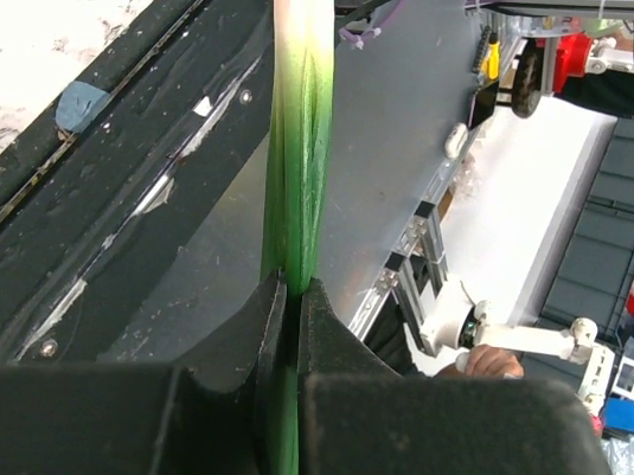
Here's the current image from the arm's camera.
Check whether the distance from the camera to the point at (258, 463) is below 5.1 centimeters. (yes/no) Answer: no
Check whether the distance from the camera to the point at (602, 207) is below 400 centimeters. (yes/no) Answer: yes
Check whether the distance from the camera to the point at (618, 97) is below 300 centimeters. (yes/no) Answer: yes
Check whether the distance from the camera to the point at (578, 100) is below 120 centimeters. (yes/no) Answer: no
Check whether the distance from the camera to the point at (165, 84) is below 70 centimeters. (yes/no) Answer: yes
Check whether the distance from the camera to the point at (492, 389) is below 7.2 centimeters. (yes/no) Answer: yes
